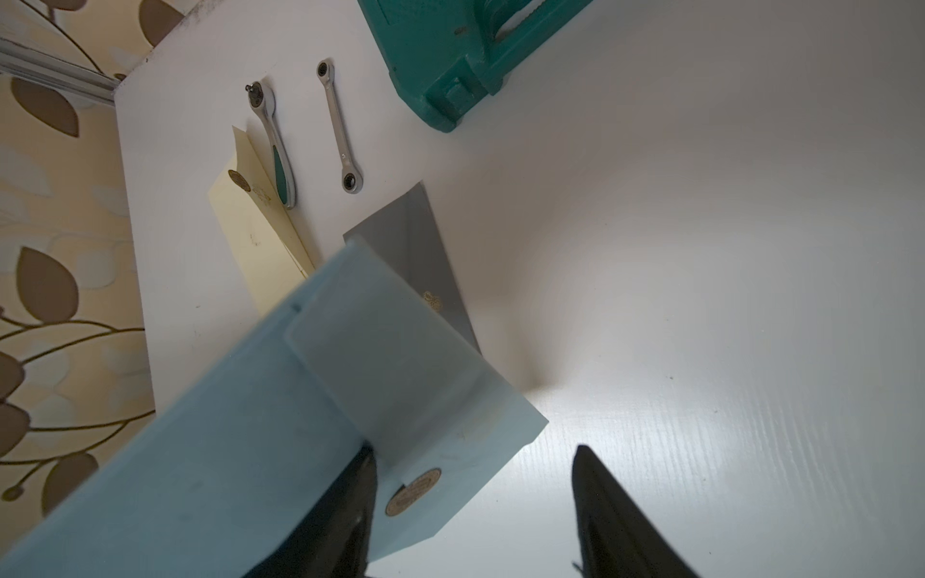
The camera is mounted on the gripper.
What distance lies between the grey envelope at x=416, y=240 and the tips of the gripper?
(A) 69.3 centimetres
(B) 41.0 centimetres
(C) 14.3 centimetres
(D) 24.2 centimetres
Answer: D
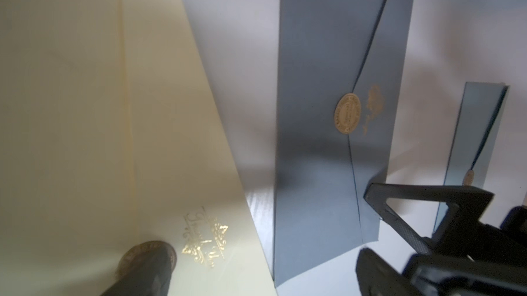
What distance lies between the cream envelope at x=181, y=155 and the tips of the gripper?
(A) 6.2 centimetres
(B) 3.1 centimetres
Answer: A
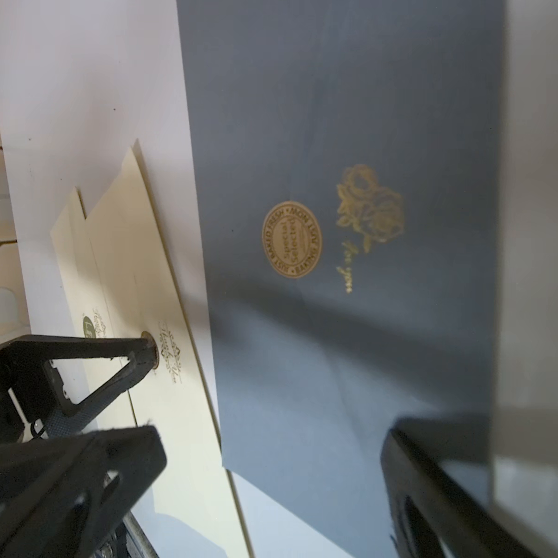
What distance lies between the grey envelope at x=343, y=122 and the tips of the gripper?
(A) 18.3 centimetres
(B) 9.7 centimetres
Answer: B
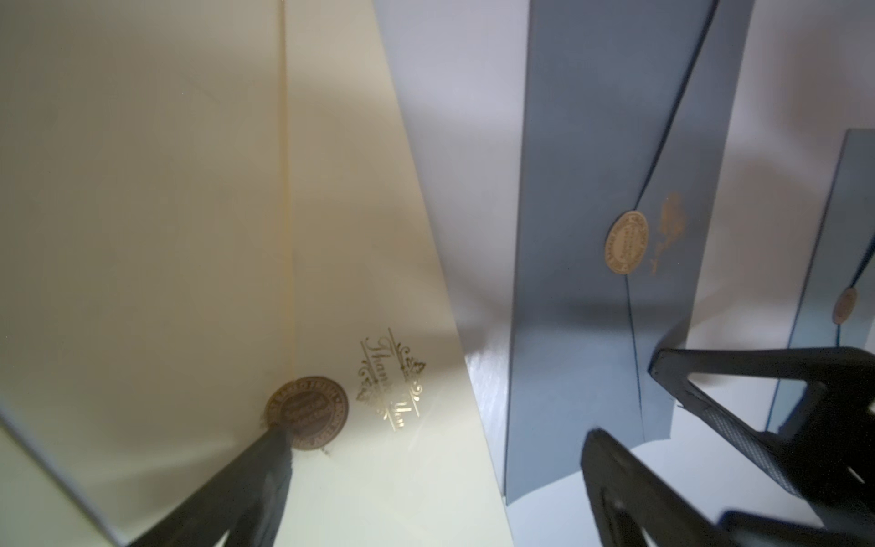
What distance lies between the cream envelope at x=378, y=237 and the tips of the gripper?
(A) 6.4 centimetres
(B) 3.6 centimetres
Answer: A
